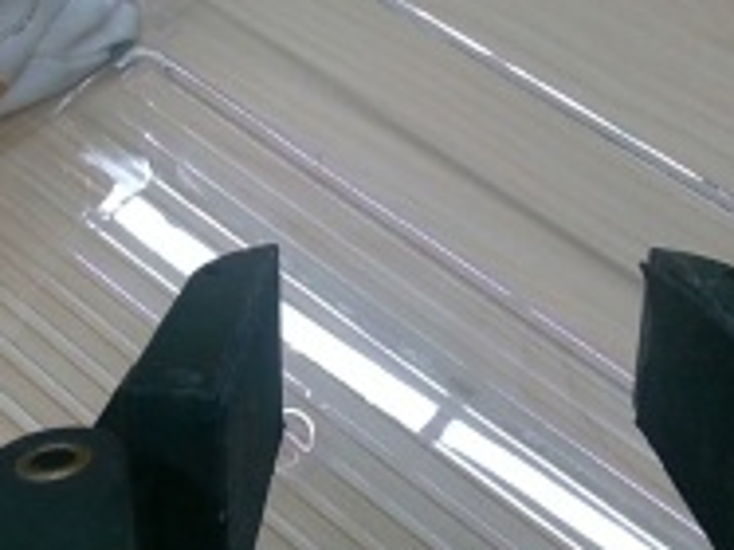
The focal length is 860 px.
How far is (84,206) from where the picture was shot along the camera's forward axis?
0.831 feet

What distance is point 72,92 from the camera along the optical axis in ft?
0.903

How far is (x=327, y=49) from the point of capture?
11.66 inches

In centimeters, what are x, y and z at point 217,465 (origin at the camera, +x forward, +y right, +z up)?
(7.4, -1.3, -1.6)

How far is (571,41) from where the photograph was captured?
0.310m

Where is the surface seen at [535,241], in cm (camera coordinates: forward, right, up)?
(26.2, 5.2, 1.0)

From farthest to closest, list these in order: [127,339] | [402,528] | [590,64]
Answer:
[590,64] → [127,339] → [402,528]

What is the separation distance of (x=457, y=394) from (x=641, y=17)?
177 mm

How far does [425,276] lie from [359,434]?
5.3 cm

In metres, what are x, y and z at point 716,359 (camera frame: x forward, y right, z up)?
(0.085, 0.035, -0.008)

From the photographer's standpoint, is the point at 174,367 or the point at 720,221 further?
the point at 720,221

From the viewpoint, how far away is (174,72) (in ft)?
0.932

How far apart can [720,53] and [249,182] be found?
0.184 meters

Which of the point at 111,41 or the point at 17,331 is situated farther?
the point at 111,41

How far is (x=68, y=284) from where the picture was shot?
24.0 centimetres

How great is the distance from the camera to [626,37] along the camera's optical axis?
31.5cm

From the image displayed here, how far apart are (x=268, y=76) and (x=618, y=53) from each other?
0.128 metres

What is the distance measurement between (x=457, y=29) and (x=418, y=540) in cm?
18.3

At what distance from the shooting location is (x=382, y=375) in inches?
9.19

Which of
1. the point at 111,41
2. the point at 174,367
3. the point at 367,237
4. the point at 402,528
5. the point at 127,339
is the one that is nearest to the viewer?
the point at 174,367

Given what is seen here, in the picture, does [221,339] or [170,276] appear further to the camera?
[170,276]

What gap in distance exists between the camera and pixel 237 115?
0.908ft

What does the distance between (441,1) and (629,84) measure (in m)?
0.075
